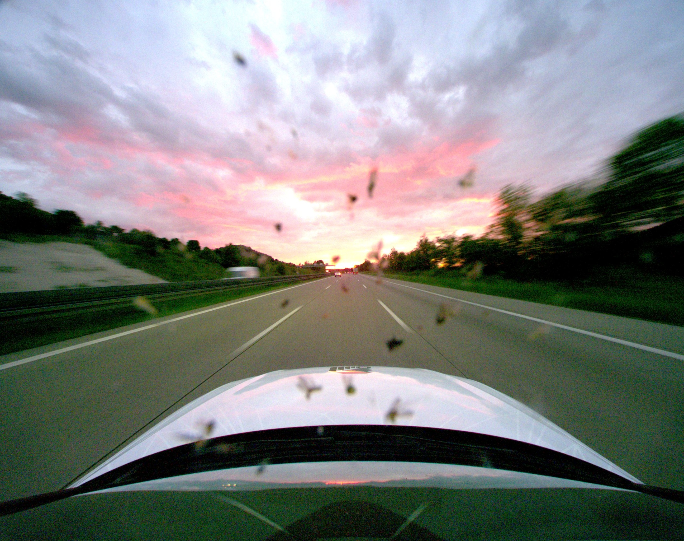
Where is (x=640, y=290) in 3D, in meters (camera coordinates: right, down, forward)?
(11.31, 0.81, 9.87)

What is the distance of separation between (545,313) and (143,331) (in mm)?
12211

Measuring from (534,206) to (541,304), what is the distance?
17.6 m

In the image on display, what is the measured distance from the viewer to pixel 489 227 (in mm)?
23592

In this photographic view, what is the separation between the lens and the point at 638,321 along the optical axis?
23.1 ft

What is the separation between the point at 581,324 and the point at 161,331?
37.0ft

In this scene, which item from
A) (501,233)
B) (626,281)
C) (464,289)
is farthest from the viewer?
(501,233)

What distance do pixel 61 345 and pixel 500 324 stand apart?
10.7 m

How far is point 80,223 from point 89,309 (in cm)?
9138

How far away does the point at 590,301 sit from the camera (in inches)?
381

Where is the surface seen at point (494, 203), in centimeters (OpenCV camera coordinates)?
(1426, -622, 2466)

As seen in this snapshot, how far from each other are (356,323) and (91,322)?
780cm

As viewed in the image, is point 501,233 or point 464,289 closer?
point 464,289

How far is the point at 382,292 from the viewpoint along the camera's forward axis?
18433 millimetres

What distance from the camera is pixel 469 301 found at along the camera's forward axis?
40.4 feet

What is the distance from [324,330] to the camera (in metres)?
6.75

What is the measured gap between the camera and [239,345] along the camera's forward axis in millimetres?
5386

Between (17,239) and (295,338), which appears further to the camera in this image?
(17,239)

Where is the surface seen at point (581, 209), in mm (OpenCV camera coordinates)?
(16731, -4149, 18254)

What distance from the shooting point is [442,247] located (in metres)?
48.5

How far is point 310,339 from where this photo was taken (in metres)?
5.89

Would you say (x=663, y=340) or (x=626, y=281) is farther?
(x=626, y=281)

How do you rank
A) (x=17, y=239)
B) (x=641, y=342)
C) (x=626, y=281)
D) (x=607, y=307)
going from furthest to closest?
(x=17, y=239) → (x=626, y=281) → (x=607, y=307) → (x=641, y=342)
